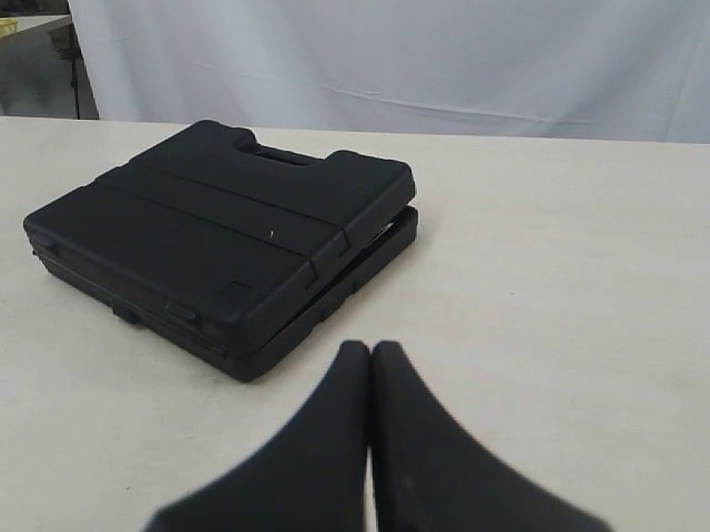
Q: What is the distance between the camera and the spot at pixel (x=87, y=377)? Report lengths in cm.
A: Its depth is about 38.3 centimetres.
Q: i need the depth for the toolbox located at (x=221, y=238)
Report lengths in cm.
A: That's 40.7 centimetres.
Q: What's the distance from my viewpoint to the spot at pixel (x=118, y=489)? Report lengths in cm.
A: 30.6 centimetres, roughly.
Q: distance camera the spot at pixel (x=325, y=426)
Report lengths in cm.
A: The camera is 8.0 centimetres from the spot at pixel (x=325, y=426).
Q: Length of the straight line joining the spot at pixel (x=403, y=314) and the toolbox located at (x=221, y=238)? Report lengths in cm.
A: That's roughly 14.6 centimetres.
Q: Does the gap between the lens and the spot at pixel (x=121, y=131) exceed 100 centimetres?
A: no
